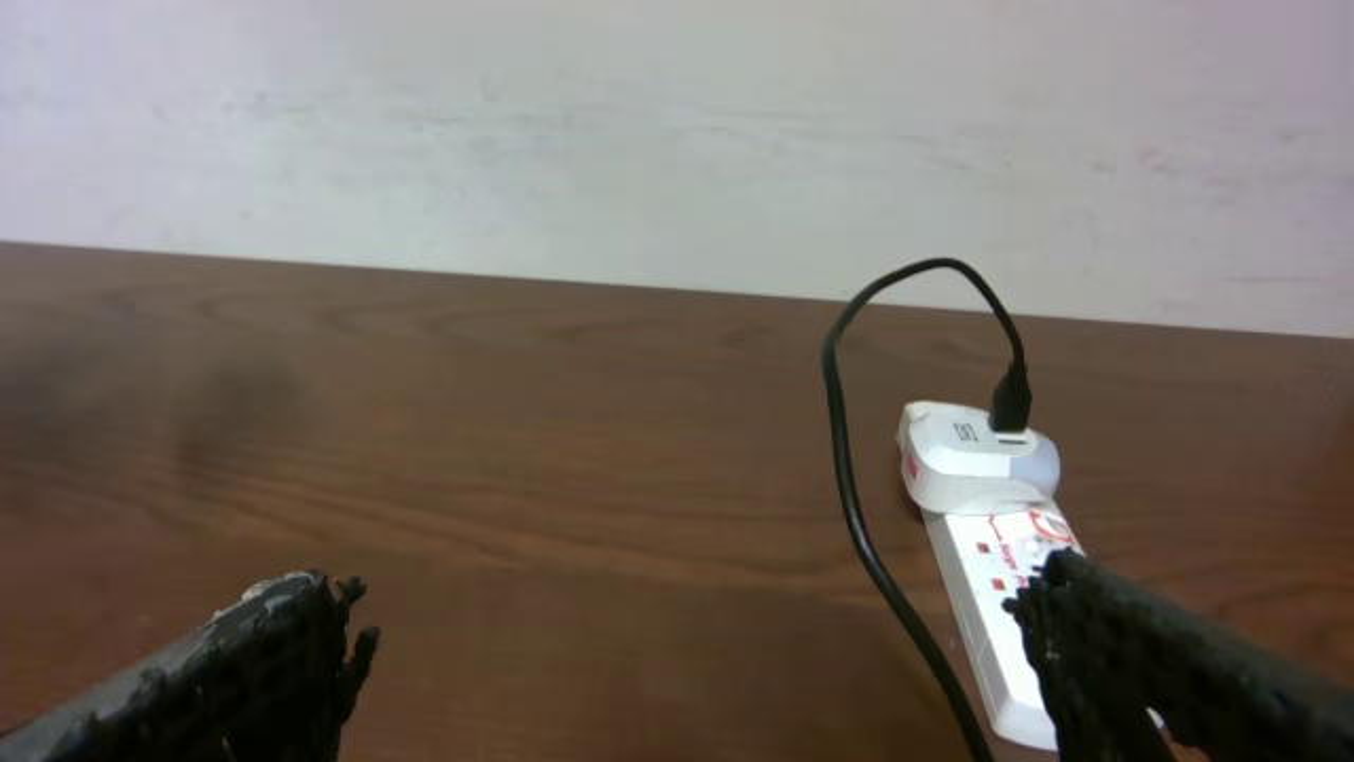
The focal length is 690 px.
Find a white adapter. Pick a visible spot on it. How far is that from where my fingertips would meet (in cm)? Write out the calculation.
Where the fingertips would meet: at (669, 630), depth ≈ 9.5 cm
White adapter: at (980, 475), depth ≈ 31.7 cm
Ahead = object depth - fingertip depth = 31.7 - 9.5 = 22.2 cm
Right of the fingertips ≈ 14.4 cm
Down from the fingertips ≈ 1.0 cm
Straight-line distance = √(ahead² + right² + down²) = √(22.2² + 14.4² + 1.0²) = 26.5 cm
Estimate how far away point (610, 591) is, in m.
0.316
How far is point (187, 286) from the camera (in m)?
0.601
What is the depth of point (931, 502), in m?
0.328
